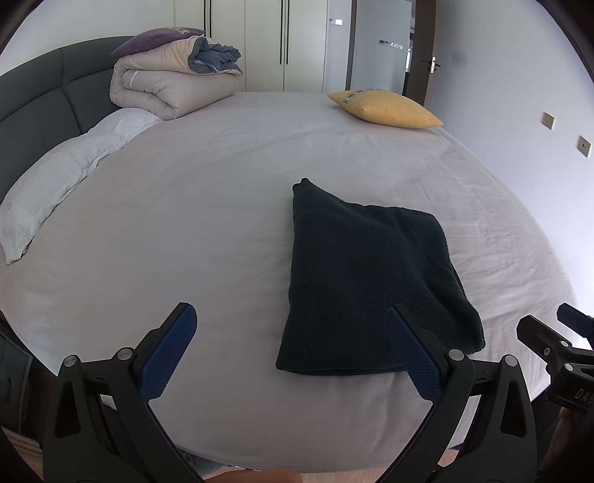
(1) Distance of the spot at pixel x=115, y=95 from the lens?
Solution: approximately 86 centimetres
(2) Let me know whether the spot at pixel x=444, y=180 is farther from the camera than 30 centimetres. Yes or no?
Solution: yes
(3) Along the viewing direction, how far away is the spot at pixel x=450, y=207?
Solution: approximately 42 centimetres
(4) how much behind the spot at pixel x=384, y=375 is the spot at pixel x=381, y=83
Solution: approximately 260 centimetres
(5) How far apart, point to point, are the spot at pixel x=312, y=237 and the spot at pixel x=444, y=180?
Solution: approximately 50 centimetres
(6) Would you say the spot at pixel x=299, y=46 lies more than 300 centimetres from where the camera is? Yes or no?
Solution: no
